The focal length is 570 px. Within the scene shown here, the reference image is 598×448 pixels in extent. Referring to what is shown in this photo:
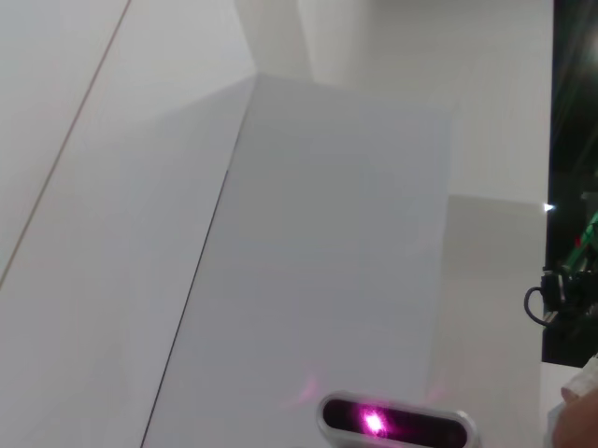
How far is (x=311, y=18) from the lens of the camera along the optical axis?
5.531ft

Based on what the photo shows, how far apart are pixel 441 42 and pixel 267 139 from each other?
1.669 meters

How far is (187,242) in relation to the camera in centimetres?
90.7

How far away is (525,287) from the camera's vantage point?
1.939 meters

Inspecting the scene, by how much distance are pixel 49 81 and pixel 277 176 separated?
51.4 centimetres

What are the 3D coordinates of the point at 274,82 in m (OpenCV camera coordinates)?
(-0.037, -0.286, 1.130)

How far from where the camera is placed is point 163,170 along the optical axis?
810mm

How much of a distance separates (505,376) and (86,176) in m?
1.570

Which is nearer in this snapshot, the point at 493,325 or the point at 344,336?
the point at 344,336

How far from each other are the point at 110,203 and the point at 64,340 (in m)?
0.166

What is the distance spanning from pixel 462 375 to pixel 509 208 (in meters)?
0.645

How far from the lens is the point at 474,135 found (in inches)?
87.76

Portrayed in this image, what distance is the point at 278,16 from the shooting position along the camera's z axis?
4.547 feet

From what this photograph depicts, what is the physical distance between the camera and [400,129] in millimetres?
1065

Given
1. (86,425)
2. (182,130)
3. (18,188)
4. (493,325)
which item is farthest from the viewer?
(493,325)

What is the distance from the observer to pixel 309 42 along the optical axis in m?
1.709

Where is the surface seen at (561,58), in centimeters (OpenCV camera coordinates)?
(199.7, -125.8, 428.3)

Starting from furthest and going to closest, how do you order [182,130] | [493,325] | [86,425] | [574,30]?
1. [574,30]
2. [493,325]
3. [182,130]
4. [86,425]

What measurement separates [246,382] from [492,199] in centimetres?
151.3

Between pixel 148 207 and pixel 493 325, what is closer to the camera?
pixel 148 207

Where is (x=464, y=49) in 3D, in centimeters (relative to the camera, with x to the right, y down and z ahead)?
(72.8, -75.5, 243.2)

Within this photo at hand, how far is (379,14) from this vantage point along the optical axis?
8.362 ft
